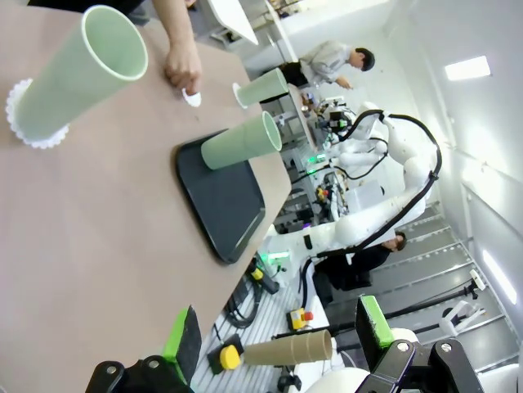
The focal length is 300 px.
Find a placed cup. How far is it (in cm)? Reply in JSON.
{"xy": [255, 138], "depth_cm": 56.7}
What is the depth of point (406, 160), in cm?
102.9
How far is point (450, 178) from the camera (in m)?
4.094
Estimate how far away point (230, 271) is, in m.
0.600
